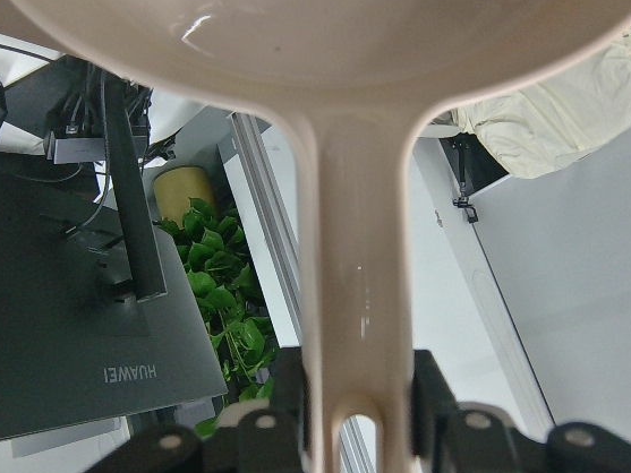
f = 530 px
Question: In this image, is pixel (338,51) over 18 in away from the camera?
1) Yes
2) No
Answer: 2)

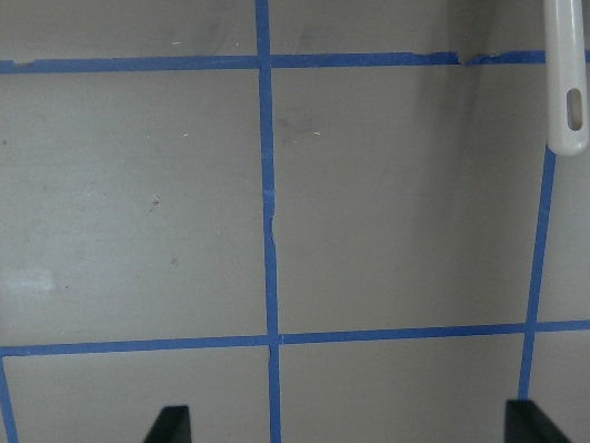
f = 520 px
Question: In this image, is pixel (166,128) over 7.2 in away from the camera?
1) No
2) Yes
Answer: 2)

